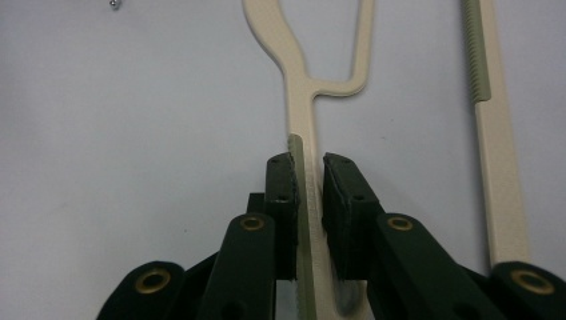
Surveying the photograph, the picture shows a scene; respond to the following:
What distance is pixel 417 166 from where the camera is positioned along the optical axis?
0.318ft

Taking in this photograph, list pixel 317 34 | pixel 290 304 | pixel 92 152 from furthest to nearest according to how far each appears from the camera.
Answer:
pixel 317 34 → pixel 92 152 → pixel 290 304

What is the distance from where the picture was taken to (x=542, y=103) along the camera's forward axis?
105 mm

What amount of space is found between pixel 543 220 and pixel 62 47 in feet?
0.689

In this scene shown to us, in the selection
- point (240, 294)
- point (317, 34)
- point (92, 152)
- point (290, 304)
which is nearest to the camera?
point (240, 294)

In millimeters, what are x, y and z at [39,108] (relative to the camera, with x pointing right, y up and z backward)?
(-104, 22, -123)

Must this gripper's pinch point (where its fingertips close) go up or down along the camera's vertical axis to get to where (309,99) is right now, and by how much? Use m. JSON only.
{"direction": "up", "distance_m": 0.029}

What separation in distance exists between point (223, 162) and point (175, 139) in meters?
0.021

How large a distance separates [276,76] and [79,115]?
0.271 feet

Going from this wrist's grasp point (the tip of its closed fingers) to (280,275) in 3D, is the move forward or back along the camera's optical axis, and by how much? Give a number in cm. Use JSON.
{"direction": "back", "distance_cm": 3.5}

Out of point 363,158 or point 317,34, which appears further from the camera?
point 317,34

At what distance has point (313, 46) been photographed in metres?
0.129

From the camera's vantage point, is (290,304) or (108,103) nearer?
(290,304)

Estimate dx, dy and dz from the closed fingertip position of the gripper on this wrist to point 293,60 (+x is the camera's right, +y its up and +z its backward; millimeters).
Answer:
(-4, 48, -9)

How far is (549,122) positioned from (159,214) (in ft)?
0.451

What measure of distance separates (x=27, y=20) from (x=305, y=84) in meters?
0.158

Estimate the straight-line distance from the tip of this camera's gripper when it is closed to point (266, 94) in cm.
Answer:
3.6

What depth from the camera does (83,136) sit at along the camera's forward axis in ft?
0.366

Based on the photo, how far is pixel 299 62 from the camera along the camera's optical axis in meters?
0.121

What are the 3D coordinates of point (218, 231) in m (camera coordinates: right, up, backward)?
(-0.020, -0.023, -0.092)

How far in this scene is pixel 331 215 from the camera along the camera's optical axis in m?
0.084

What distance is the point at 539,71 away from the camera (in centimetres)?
11.3

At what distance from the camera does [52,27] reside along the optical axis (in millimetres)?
150

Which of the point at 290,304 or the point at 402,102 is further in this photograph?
the point at 402,102

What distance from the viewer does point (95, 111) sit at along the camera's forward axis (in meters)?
0.118

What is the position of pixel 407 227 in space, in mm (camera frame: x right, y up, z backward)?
(28, -15, -65)

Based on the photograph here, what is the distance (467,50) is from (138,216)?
0.470 feet
